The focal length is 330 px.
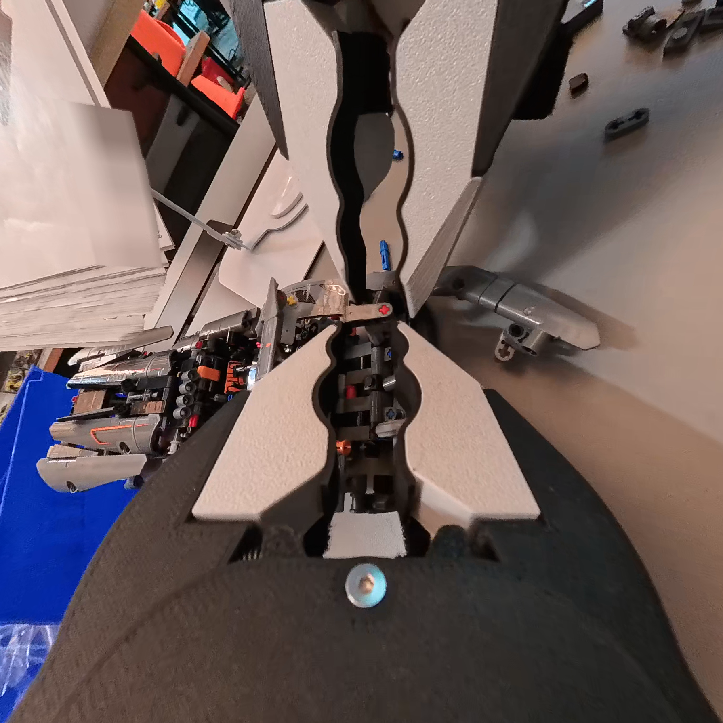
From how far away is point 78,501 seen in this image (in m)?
0.287

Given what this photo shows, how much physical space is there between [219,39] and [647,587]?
5.125m

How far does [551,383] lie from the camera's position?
13.5 cm

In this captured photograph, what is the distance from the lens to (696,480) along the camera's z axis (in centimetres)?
10.1

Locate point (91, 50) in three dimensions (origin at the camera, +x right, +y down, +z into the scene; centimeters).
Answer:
(-14.5, -16.7, 17.7)

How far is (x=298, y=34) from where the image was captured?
0.095 metres

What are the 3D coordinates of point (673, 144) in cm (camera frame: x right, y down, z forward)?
(12.9, -9.0, 13.1)

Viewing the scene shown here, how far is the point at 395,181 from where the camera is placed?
23.4 centimetres

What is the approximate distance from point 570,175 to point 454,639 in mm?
191

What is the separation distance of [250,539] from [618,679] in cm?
5.7

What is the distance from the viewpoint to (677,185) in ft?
0.414

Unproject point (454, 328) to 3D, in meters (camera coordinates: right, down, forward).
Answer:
(0.049, -0.017, 0.171)

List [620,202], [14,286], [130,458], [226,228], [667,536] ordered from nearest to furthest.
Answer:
1. [667,536]
2. [620,202]
3. [14,286]
4. [130,458]
5. [226,228]

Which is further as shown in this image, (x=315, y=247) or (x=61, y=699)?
(x=315, y=247)

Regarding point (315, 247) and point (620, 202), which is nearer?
point (620, 202)

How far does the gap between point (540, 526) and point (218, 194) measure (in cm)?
54.4

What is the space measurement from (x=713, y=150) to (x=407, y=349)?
14.3 cm

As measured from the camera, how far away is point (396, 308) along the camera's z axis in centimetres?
15.4

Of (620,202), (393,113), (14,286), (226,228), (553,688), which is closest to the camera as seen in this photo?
(553,688)

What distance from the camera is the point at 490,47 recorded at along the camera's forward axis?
76mm

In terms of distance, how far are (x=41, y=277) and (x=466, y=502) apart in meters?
0.223

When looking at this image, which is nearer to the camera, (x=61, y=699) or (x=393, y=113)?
(x=61, y=699)

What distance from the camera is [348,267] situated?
13.6 cm
